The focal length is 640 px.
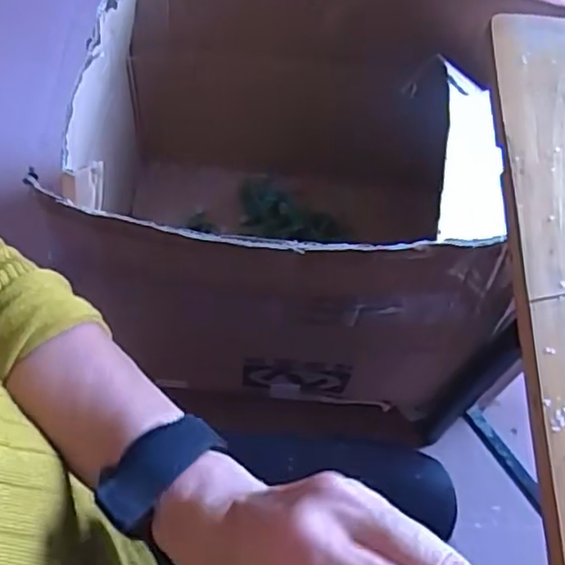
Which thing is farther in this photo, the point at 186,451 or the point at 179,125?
the point at 179,125

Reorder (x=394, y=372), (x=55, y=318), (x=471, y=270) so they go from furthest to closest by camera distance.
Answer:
(x=394, y=372) > (x=471, y=270) > (x=55, y=318)

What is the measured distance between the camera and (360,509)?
0.756ft

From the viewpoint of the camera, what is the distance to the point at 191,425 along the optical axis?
12.35 inches

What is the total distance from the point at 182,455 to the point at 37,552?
0.07 metres

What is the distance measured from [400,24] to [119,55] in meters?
0.45

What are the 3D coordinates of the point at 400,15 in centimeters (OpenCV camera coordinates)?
(18.3, -41.6, 97.2)

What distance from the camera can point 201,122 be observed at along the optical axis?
4.092 feet

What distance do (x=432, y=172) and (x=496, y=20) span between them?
776 millimetres

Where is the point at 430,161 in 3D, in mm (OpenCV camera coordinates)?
(288, -238, 1251)

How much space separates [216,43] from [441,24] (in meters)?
0.38

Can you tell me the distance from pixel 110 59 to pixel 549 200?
72.0 centimetres

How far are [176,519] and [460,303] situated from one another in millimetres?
533

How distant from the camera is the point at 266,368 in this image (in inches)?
35.19

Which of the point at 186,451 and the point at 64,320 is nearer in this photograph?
the point at 186,451

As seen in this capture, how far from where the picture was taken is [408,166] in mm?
1263

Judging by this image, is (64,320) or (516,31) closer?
(64,320)

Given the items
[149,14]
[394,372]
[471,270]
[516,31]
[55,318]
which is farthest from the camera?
[149,14]

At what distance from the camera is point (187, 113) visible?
123.1cm

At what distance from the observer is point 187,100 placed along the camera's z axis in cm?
120.7

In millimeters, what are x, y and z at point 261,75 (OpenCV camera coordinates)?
(-38, -380, 1145)

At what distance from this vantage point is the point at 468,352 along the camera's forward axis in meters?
0.84

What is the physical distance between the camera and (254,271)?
0.68 meters
